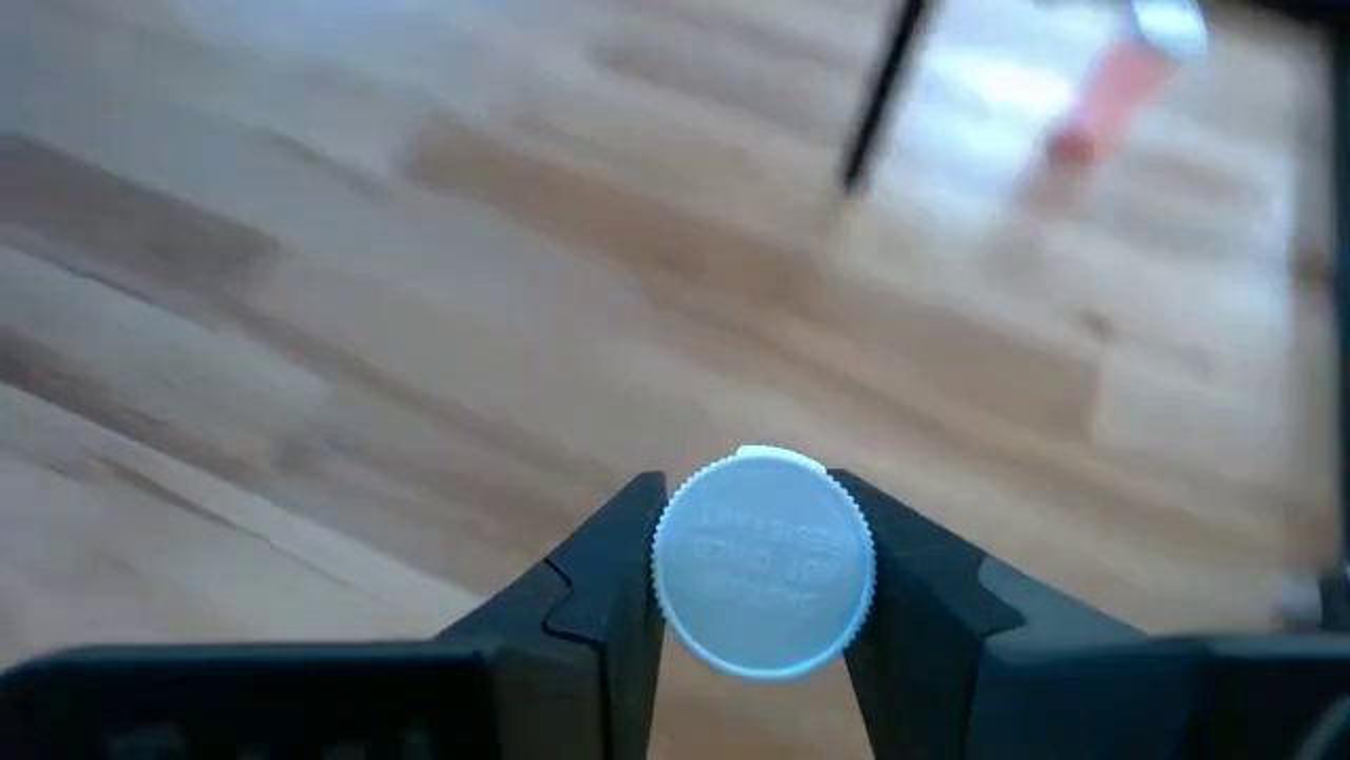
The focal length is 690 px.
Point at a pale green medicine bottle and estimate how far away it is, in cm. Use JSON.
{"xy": [764, 560], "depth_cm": 7.9}
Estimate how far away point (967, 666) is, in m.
0.06
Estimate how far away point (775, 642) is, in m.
0.08
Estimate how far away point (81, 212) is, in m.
0.26
